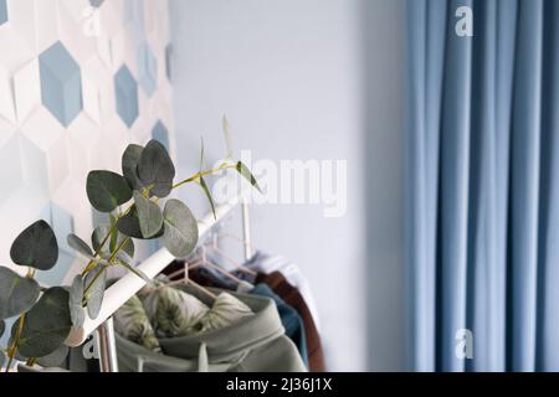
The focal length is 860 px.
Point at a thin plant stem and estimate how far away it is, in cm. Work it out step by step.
Pixel: (15, 343)
Opposite edges: (6, 371), (24, 313)
Size in the image = √((24 − 6)² + (371 − 313)²) = 61 px
Actual size ≈ 6.7 cm
Distance = focal length × actual size / size in the image = 860 × 6.7 / 61 = 94.5 cm
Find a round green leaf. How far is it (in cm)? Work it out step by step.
Pixel: (45, 324)
Opposite edges: (27, 356), (65, 289)
Size in the image = √((65 − 27)² + (356 − 289)²) = 77 px
Actual size ≈ 8.4 cm
Distance = focal length × actual size / size in the image = 860 × 8.4 / 77 = 93.8 cm
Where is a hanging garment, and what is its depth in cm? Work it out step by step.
Pixel: (220, 345)
Opposite edges: (118, 357), (287, 338)
Size in the image = √((287 − 118)² + (357 − 338)²) = 170 px
Actual size ≈ 28.5 cm
Distance = focal length × actual size / size in the image = 860 × 28.5 / 170 = 144.2 cm
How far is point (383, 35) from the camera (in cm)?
179.6
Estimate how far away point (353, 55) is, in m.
1.789
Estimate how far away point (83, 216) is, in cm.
147.7
